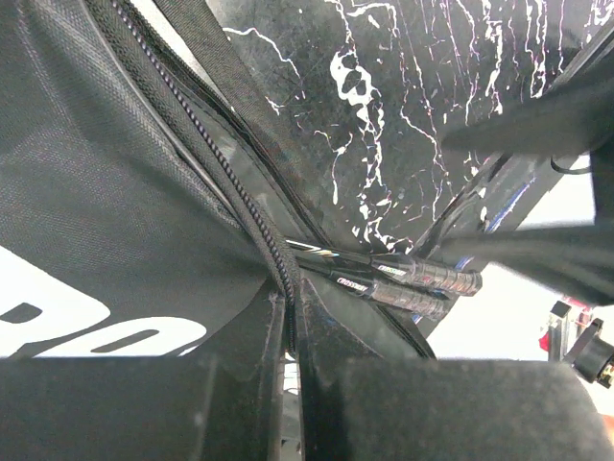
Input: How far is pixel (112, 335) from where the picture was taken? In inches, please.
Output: 9.3 inches.
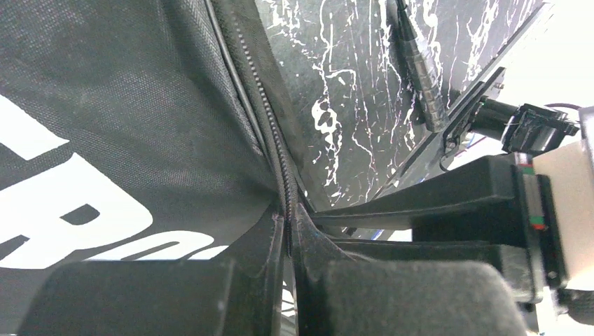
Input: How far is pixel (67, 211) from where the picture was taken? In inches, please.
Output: 6.2 inches.
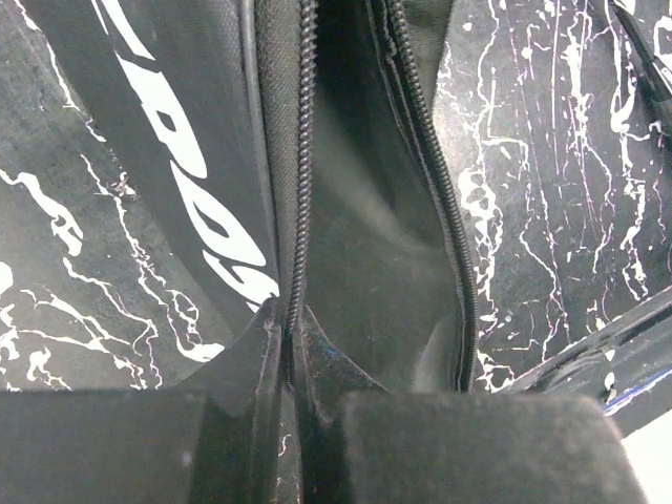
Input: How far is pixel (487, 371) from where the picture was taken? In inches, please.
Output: 15.6 inches.
